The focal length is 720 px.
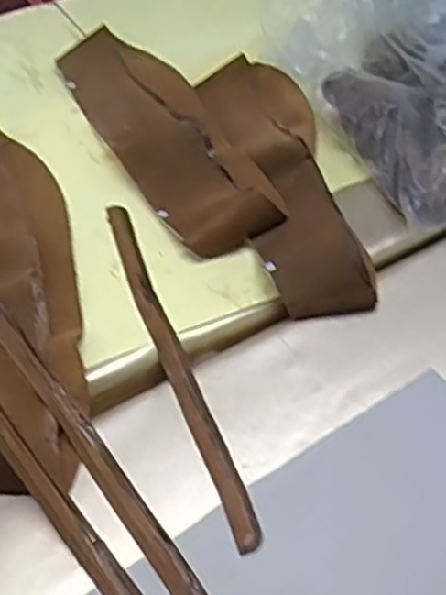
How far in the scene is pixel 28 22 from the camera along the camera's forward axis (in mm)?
825

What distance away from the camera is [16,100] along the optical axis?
0.73 metres

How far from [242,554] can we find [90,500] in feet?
0.34

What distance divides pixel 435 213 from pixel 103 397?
12.36 inches

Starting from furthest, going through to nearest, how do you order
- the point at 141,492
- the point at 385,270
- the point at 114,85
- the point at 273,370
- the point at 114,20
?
the point at 114,20 → the point at 114,85 → the point at 385,270 → the point at 273,370 → the point at 141,492

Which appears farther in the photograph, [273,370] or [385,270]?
[385,270]

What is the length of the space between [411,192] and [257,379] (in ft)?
0.68

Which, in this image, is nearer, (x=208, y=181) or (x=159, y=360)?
(x=159, y=360)

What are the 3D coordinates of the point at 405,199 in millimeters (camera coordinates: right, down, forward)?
(152, -81, 595)

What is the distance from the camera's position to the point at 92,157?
2.211 ft

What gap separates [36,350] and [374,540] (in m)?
0.27

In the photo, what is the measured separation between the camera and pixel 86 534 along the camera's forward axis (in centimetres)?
44.1

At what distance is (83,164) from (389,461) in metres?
0.38

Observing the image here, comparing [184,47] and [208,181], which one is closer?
[208,181]

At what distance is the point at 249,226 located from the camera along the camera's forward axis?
0.58 metres

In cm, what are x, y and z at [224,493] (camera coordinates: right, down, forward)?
(0.1, 12.7, 46.0)

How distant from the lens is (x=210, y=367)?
0.54 m

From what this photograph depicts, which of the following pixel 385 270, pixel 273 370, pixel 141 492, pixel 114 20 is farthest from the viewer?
pixel 114 20

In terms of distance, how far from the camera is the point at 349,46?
0.74 m

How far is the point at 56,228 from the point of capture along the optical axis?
0.61 meters

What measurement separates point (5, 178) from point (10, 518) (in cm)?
31.2

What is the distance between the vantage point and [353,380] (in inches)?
20.31

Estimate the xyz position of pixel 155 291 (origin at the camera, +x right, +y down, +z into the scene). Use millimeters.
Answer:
(-53, -5, 567)
